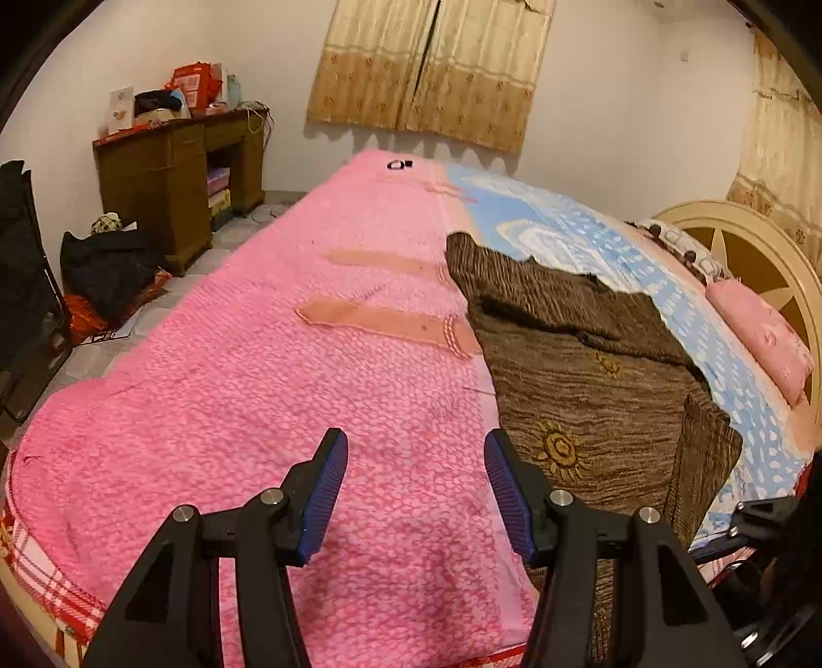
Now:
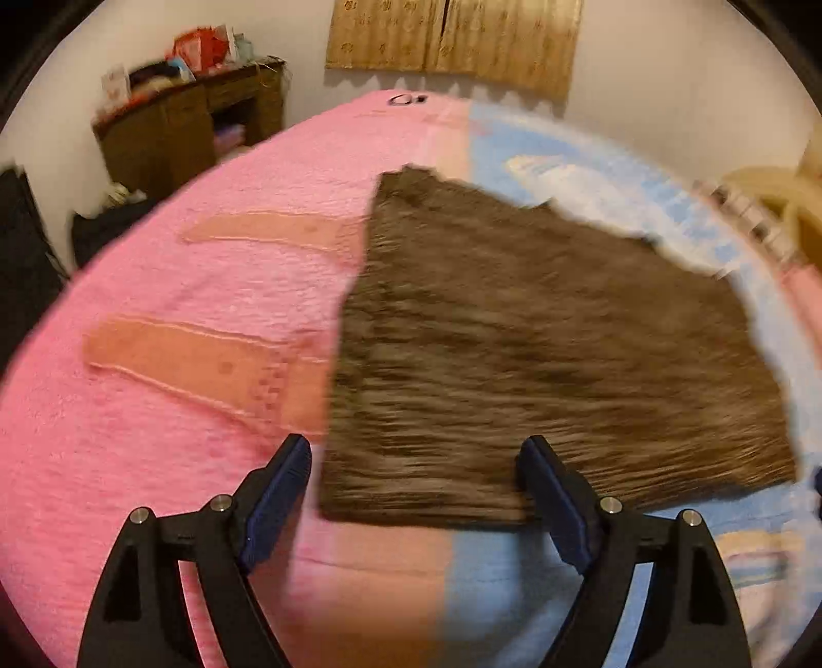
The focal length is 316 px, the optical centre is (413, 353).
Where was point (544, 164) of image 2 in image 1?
[518, 228]
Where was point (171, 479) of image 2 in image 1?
[419, 371]
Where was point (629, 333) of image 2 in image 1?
[582, 320]
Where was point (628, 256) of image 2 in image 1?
[577, 286]
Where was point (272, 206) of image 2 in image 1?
[383, 250]
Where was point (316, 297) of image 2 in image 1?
[446, 301]
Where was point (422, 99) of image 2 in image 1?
[409, 164]
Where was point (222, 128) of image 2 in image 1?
[214, 169]
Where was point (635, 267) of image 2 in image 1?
[582, 292]
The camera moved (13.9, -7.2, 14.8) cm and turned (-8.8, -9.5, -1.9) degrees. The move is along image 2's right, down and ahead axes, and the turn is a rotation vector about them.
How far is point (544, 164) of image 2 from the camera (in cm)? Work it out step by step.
Same point in image 1: (518, 228)
Lens distortion: too large to triangulate
Estimated depth ~ 37.8 cm
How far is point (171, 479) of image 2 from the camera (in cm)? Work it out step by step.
Same point in image 1: (419, 371)
Lens distortion: too large to triangulate
Estimated depth ~ 8.9 cm
